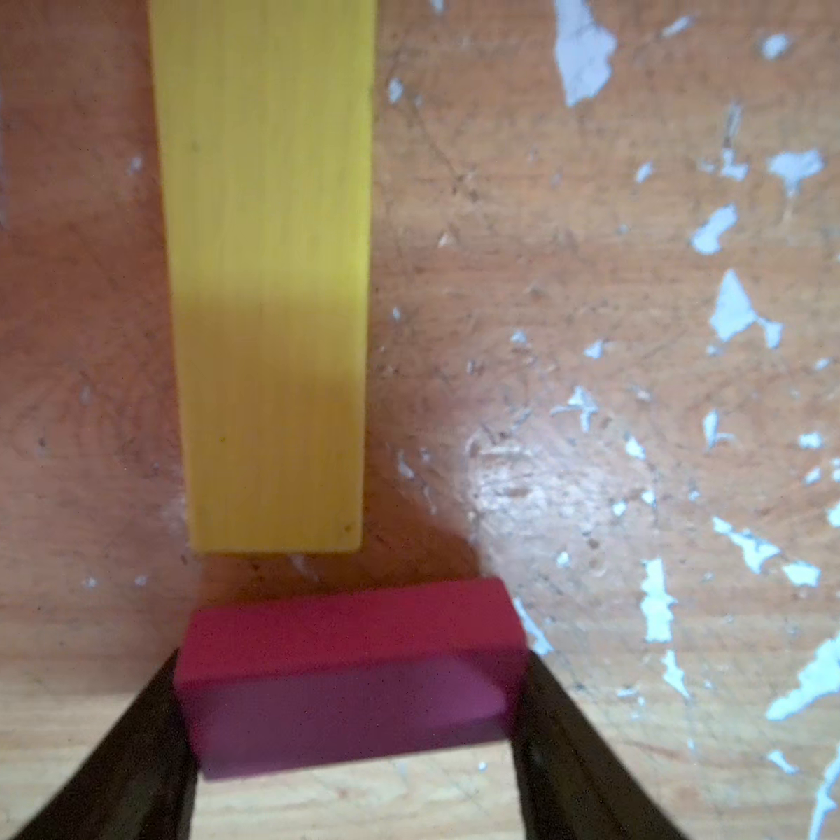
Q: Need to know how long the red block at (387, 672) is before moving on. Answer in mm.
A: 59 mm
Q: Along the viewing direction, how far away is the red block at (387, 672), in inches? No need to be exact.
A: 3 in
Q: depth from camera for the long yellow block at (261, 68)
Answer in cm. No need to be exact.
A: 6 cm
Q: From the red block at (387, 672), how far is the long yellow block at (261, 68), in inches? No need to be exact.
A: 3 in
